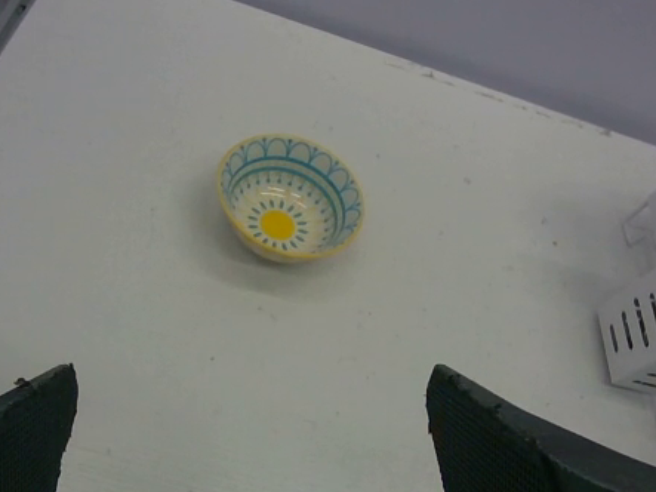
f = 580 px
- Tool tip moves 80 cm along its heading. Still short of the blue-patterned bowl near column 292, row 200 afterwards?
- nope
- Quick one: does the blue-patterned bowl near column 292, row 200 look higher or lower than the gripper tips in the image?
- In the image, the blue-patterned bowl near column 292, row 200 appears higher than the gripper tips.
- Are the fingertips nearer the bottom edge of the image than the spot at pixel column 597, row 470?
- Nope.
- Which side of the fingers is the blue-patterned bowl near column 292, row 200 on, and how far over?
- Measured sideways from the fingers, the position of the blue-patterned bowl near column 292, row 200 is 0.9 in right.
